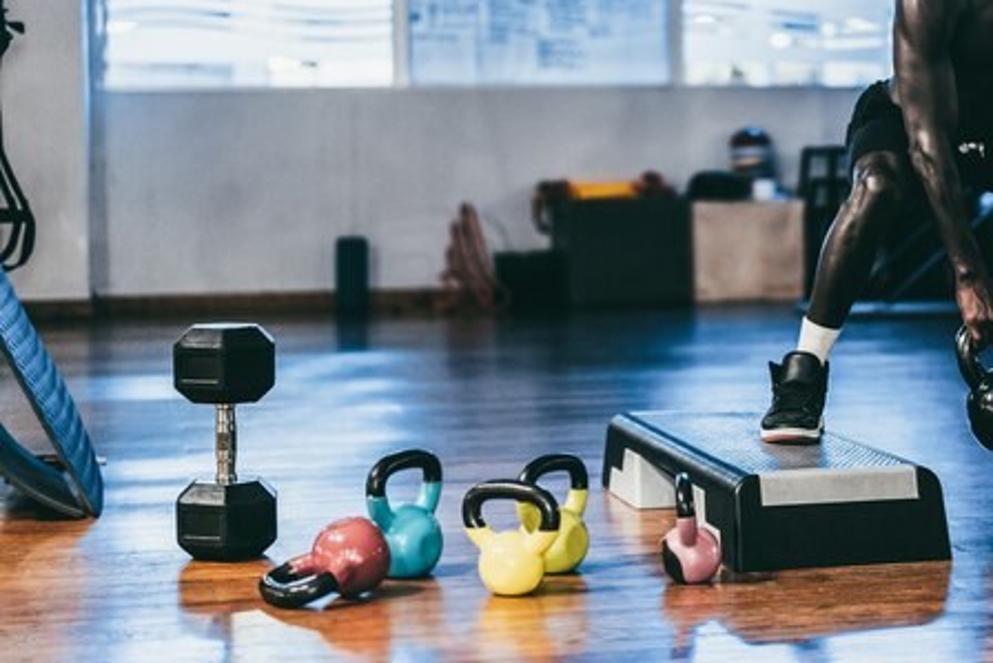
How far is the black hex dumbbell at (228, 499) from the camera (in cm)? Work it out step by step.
Edges: (223, 323), (226, 562)
Physical size ≈ 36.8 cm
Apparent size = √((226 - 223)² + (562 - 323)²) = 239 px
Focal length ≈ 1830 px
Depth = focal length · physical size / apparent size = 1830 · 36.8 / 239 = 281.8 cm
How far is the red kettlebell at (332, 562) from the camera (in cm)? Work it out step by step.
Edges: (258, 584), (389, 551)
Physical size ≈ 18.8 cm
Apparent size = √((389 - 258)² + (584 - 551)²) = 135 px
Depth = focal length · physical size / apparent size = 1830 · 18.8 / 135 = 254.8 cm
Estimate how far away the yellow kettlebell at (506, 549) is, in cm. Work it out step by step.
Edges: (511, 479), (511, 597)
Physical size ≈ 16.5 cm
Apparent size = 597 - 479 = 118 px
Depth = focal length · physical size / apparent size = 1830 · 16.5 / 118 = 255.9 cm
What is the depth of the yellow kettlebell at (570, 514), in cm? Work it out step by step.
Edges: (553, 453), (554, 574)
Physical size ≈ 18.0 cm
Apparent size = √((554 - 553)² + (574 - 453)²) = 121 px
Depth = focal length · physical size / apparent size = 1830 · 18.0 / 121 = 272.2 cm
